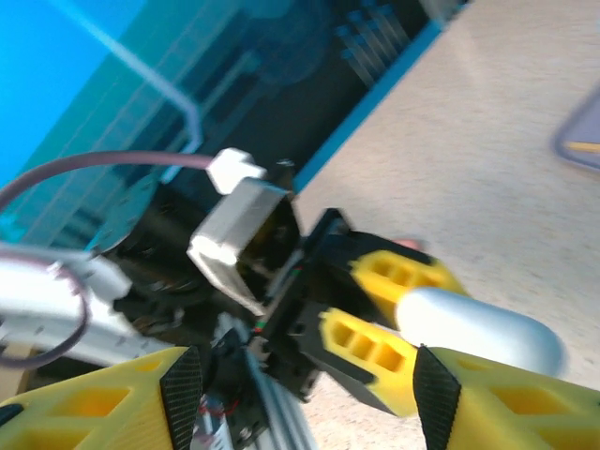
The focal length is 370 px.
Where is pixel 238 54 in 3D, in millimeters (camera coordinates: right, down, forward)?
(-115, -319, 669)

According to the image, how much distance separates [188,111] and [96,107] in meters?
0.154

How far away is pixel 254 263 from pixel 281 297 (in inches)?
1.61

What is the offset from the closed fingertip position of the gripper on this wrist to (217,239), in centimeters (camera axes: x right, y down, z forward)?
(-3.4, -3.0, 5.1)

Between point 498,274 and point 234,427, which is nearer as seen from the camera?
point 498,274

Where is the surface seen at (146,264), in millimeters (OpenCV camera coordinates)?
(-109, 25, 259)

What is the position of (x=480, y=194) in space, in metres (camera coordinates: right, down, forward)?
(0.230, -0.044, 0.469)

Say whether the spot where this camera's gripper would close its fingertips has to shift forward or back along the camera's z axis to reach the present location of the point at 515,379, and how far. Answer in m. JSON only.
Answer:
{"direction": "back", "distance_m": 0.023}

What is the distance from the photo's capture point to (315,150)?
81.4 cm

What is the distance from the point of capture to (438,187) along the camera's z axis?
1.711 feet

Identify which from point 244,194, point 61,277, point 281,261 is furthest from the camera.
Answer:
point 61,277

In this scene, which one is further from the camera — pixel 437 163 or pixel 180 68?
pixel 180 68

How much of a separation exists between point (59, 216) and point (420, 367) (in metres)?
0.745

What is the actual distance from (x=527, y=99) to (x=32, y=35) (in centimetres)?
72.4

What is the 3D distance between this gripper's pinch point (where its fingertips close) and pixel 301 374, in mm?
116

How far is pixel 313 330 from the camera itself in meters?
0.173

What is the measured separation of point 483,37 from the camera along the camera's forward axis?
2.042ft

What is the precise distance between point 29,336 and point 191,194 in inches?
15.96

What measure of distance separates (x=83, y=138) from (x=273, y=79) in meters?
0.359

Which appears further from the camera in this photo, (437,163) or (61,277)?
(437,163)

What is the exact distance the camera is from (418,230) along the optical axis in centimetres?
50.7

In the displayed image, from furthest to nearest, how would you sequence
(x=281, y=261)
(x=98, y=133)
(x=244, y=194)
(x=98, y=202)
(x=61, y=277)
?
(x=98, y=202), (x=98, y=133), (x=61, y=277), (x=281, y=261), (x=244, y=194)

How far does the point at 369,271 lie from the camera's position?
18.2cm

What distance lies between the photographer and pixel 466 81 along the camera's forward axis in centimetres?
59.5

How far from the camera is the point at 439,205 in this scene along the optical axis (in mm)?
504

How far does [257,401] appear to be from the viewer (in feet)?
1.750

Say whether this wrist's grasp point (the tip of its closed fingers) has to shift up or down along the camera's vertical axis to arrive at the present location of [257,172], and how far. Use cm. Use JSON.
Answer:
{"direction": "up", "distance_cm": 6.1}
